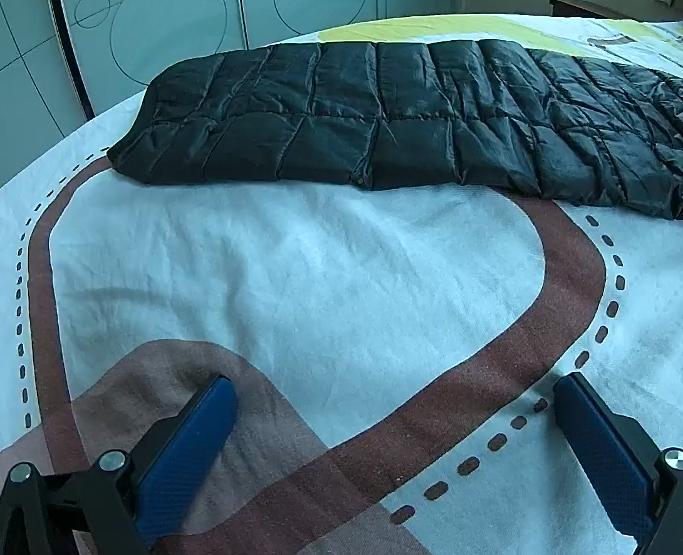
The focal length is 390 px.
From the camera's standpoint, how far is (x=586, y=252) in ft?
0.420

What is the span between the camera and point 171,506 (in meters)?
0.072

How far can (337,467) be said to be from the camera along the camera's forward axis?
0.095 metres

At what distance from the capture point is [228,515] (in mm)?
88

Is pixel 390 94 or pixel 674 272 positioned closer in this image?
pixel 674 272

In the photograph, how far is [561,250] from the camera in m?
0.130

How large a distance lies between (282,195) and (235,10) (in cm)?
176.4

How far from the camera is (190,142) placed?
7.31 inches

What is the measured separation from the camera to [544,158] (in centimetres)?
14.8

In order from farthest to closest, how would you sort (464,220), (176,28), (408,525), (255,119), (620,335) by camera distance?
(176,28), (255,119), (464,220), (620,335), (408,525)

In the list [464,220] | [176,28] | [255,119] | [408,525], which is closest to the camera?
[408,525]

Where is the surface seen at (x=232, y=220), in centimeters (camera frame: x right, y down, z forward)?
(-4.6, -2.4, 15.8)

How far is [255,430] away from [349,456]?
28 millimetres

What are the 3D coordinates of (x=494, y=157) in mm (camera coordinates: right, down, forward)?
(63, -51, 150)

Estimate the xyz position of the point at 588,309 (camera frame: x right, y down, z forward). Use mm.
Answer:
(84, 11, 114)

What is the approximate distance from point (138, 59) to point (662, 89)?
179.4 cm

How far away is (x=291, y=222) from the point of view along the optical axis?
0.504 ft

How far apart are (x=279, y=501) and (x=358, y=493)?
0.84 inches

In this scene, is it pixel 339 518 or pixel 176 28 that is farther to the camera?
pixel 176 28

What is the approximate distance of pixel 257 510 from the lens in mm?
89

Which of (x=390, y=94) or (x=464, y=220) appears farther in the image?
(x=390, y=94)

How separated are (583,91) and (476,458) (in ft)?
0.734

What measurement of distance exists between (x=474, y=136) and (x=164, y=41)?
1.742 meters
